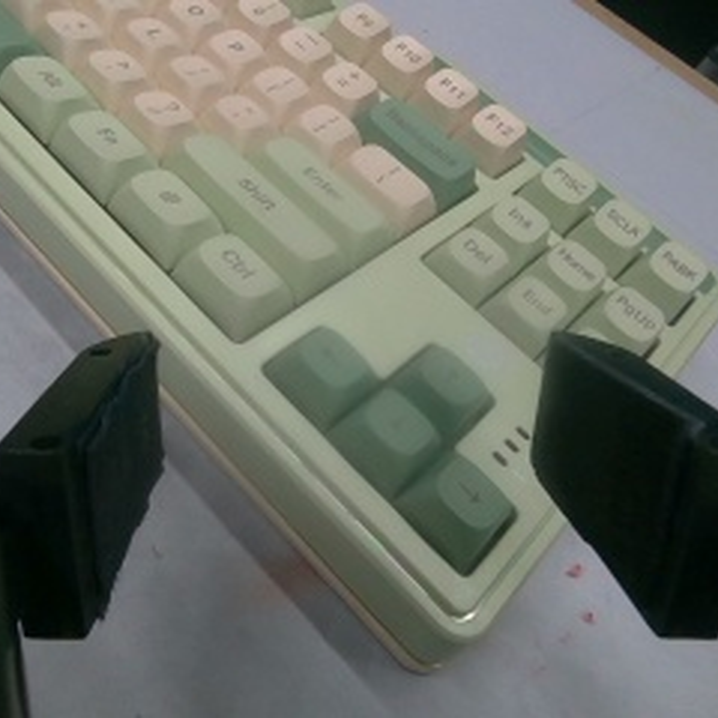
the Ctrl key at x=231, y=282 grip opening (centimetres): 2.2
the Ctrl key at x=231, y=282 depth value (centimetres): 13.8
the keyboard at x=288, y=198 / the Ctrl key at x=231, y=282 distance (centimetres): 3.1
